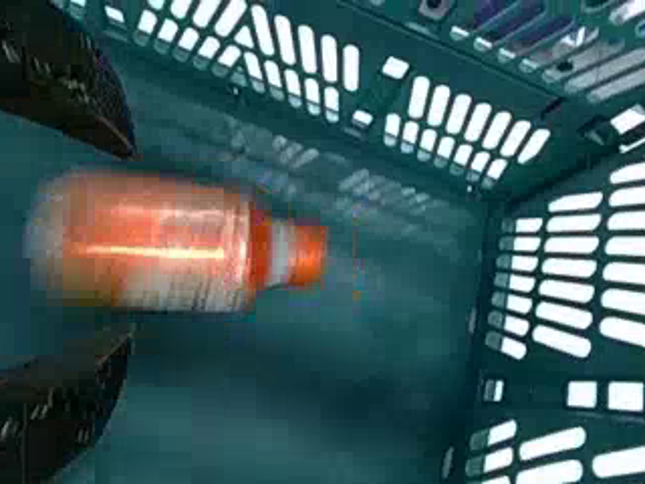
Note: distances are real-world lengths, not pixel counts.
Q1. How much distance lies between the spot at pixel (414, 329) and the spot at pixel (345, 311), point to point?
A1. about 4.8 centimeters

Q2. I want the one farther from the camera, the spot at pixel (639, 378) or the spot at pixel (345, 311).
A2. the spot at pixel (345, 311)

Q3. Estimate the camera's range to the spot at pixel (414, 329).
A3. about 29.5 centimeters

